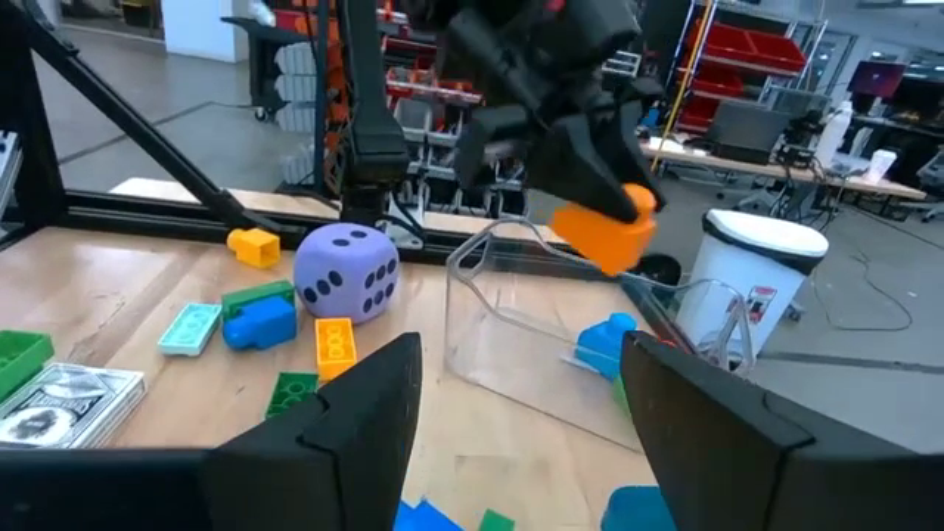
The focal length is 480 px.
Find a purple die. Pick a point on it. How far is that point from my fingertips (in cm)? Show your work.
Where the fingertips would meet: at (520, 348), depth ≈ 10.9 cm
Purple die: at (345, 257), depth ≈ 45.0 cm
Forward = object depth - fingertip depth = 45.0 - 10.9 = 34.1 cm
Right of the fingertips ≈ -13.2 cm
Down from the fingertips ≈ -2.8 cm
Distance = √(forward² + right² + down²) = √(34.1² + (-13.2)² + (-2.8)²) = 36.7 cm
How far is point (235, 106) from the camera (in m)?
4.128
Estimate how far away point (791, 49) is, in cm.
446.9
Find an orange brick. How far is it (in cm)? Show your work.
Location: (335, 351)
Opposite edges: (315, 350), (354, 348)
Size in the image = √((354 - 315)² + (350 - 348)²) = 39 px
Physical size ≈ 3.4 cm
Depth = focal length · physical size / size in the image = 480 · 3.4 / 39 = 41.8 cm
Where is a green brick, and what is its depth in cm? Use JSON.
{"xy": [280, 288], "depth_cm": 46.4}
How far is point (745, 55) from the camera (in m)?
4.438
